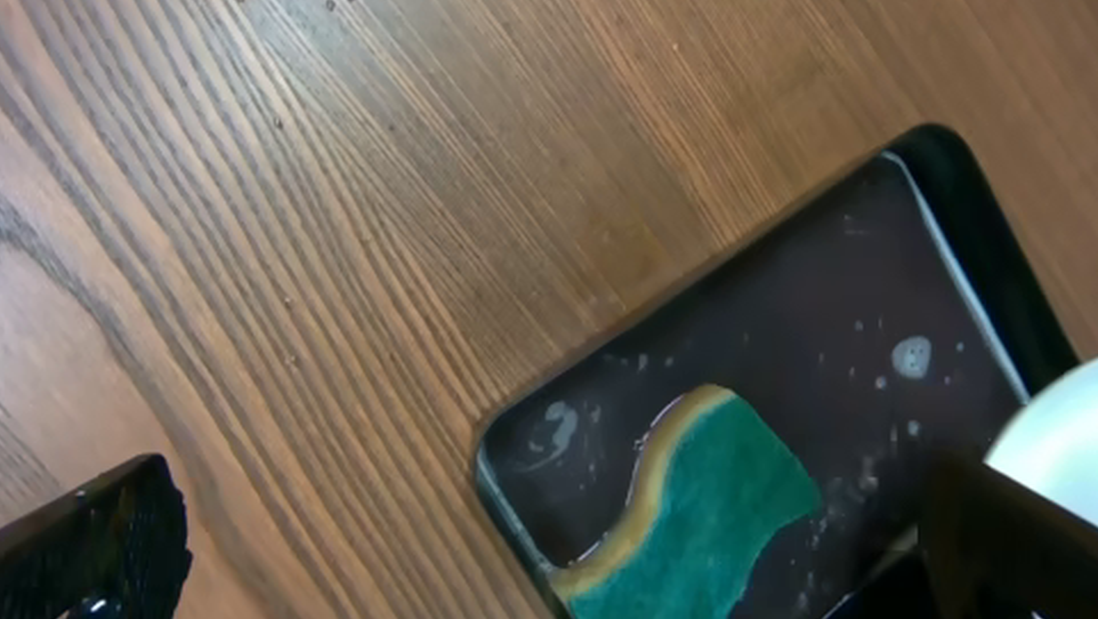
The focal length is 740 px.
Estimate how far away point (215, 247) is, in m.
0.286
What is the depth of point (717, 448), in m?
0.312
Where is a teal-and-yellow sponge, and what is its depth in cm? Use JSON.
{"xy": [701, 503], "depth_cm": 30.9}
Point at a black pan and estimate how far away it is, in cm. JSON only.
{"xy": [827, 277], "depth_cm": 35.6}
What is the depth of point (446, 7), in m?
0.319
